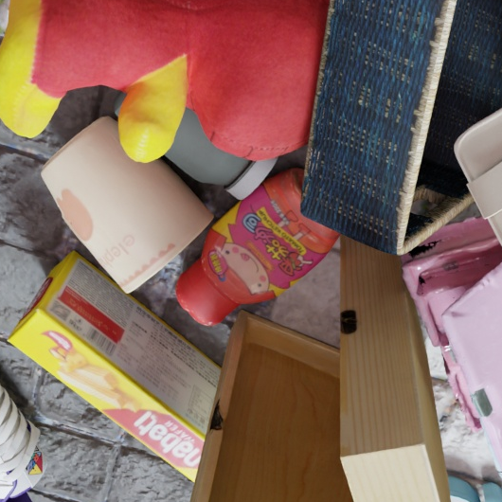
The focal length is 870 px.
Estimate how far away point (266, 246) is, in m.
0.61
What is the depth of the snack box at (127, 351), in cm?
67.2
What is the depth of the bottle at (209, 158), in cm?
58.8
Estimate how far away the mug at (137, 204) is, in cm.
62.0
